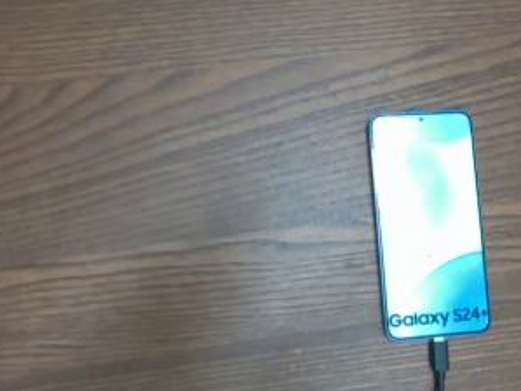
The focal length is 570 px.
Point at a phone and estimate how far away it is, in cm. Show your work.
Location: (422, 142)
Edge pixels: (420, 114), (439, 335)
Size in the image = sqrt((439 - 420)^2 + (335 - 114)^2) = 222 px
Real size ≈ 15.5 cm
Depth = focal length * real size / size in the image = 570 * 15.5 / 222 = 39.8 cm
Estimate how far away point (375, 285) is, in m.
0.398
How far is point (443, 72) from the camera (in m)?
0.416
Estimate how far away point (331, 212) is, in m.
0.398
